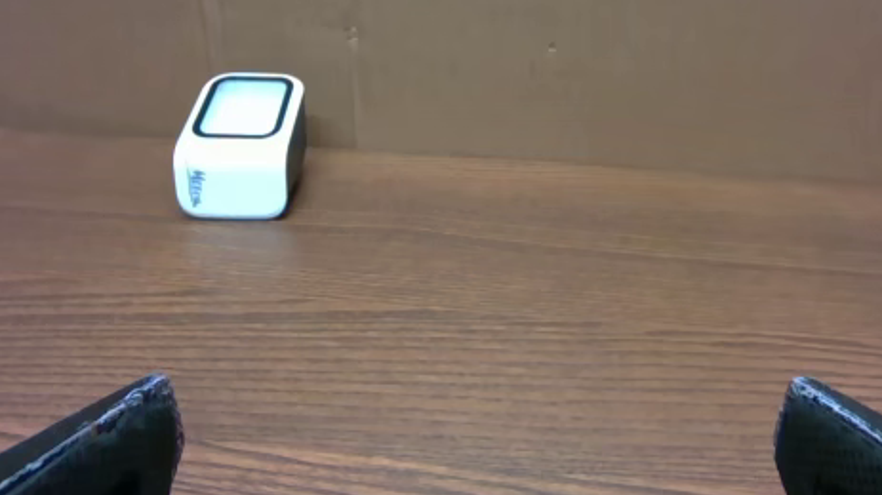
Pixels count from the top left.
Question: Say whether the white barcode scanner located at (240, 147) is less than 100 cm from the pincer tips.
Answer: yes

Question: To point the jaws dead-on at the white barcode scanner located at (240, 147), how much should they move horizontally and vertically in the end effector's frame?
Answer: 18.7 cm to the left / 10.5 cm down

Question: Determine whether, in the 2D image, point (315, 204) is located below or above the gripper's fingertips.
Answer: above

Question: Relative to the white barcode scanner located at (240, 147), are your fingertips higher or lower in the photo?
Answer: lower

